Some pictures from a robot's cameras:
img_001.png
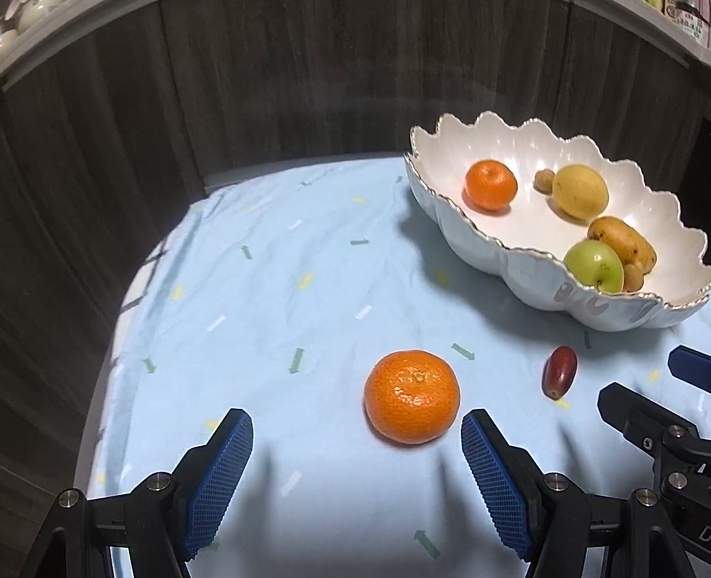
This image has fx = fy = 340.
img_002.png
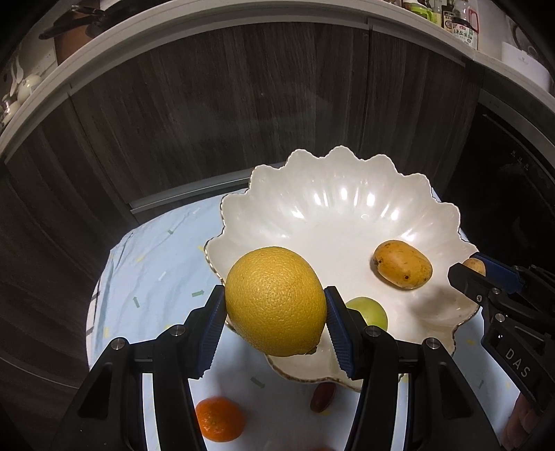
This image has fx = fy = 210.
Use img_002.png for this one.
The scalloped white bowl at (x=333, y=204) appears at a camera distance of 11.0 in.
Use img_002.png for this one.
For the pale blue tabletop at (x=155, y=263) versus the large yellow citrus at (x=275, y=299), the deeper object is the pale blue tabletop.
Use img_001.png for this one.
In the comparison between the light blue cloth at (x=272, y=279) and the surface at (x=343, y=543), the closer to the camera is the surface at (x=343, y=543).
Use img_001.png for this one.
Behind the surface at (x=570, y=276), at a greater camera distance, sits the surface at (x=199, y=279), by 3.7 in.
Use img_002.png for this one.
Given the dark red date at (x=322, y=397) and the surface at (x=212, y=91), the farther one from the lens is the surface at (x=212, y=91).
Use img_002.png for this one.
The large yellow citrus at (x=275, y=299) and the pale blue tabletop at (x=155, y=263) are 9.1 in apart.
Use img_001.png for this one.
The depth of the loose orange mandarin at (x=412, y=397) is 5.5 in.
